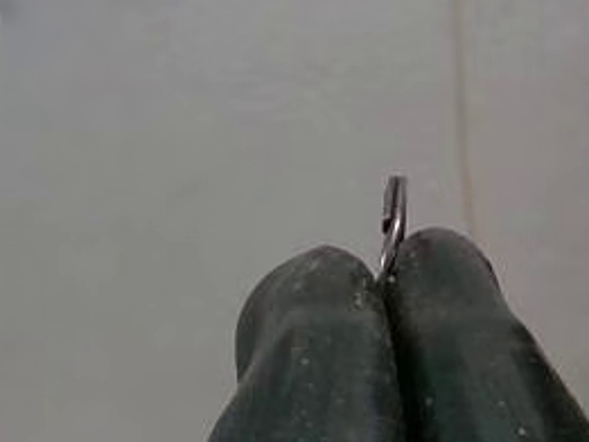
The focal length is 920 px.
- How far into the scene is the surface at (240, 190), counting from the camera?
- 71.3 cm
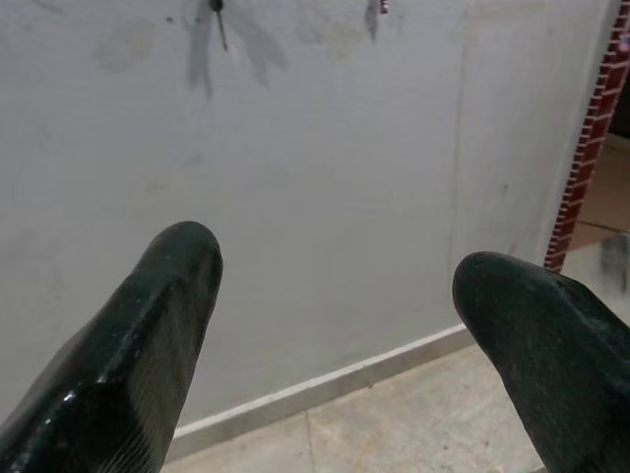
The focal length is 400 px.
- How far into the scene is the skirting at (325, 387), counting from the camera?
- 96.9 cm
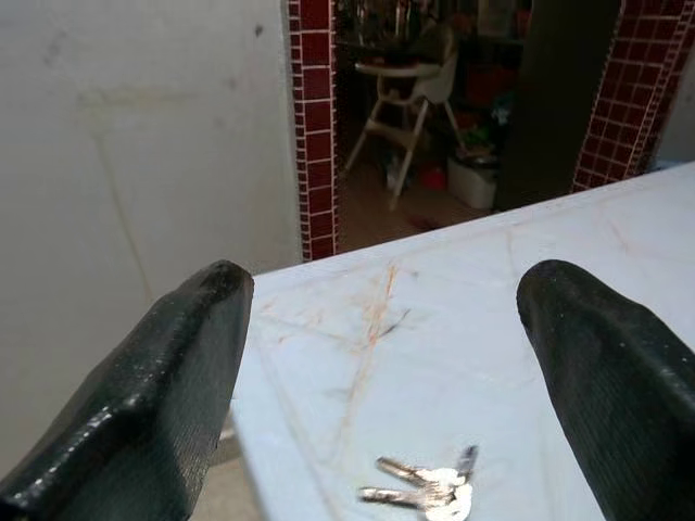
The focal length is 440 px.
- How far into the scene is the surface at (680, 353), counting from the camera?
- 6.4 cm
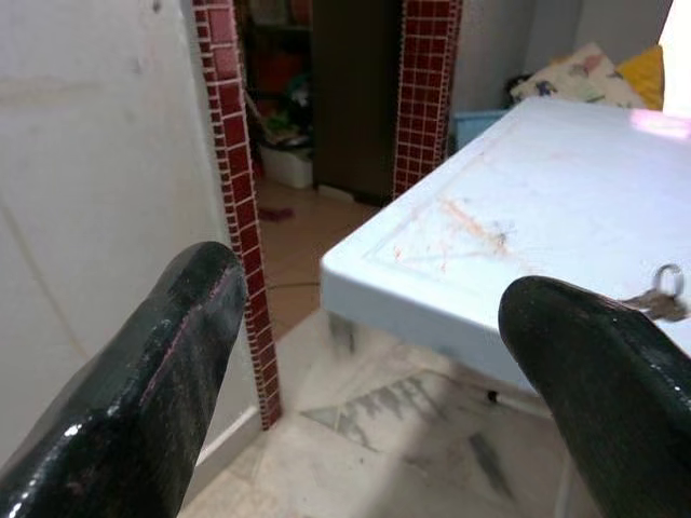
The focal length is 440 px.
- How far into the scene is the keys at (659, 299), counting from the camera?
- 31.6 cm
